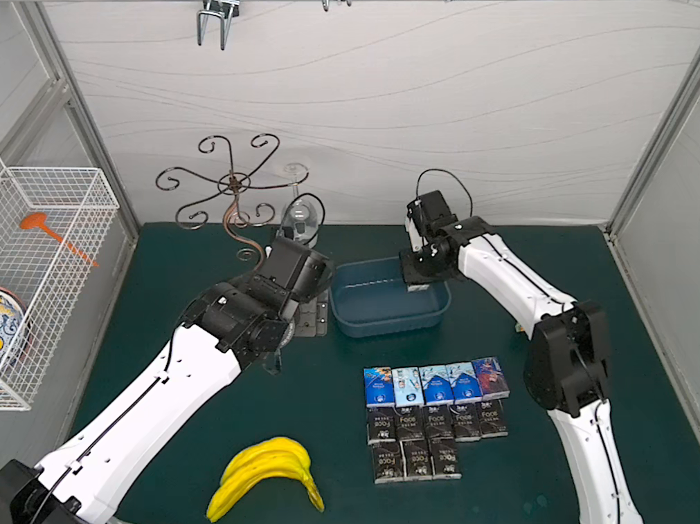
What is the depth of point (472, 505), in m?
0.83
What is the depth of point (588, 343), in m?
0.65
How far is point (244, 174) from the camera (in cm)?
87.8
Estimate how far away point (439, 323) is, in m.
1.05
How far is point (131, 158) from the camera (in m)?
1.11
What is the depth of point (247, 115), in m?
1.04
